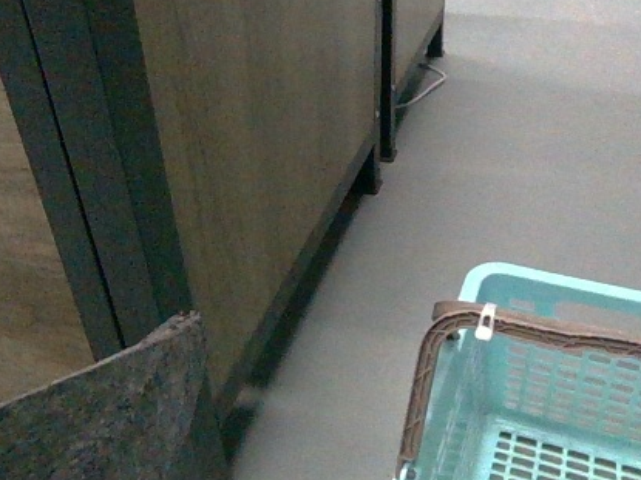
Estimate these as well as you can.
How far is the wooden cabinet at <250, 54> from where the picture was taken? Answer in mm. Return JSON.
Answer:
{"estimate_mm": 553}
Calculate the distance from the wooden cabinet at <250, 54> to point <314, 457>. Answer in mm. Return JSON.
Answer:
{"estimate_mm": 426}
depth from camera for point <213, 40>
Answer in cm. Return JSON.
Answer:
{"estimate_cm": 48.2}
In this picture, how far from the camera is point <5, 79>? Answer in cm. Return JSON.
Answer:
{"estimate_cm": 38.6}
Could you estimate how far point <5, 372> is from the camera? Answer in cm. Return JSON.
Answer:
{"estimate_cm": 59.9}
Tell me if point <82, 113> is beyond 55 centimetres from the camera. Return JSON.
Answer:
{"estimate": false}
